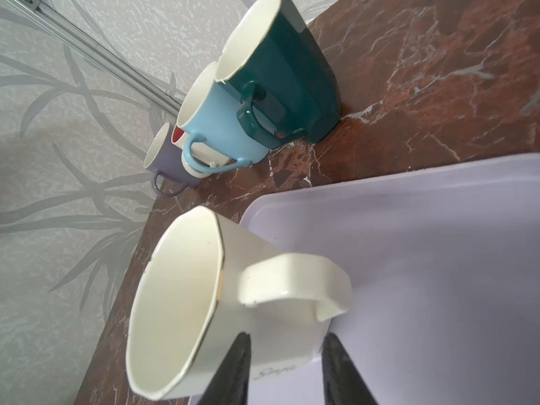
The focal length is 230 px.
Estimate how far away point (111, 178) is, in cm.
59.6
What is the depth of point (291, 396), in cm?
17.2
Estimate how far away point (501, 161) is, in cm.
12.8
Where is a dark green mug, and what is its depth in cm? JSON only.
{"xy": [271, 64], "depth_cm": 17.6}
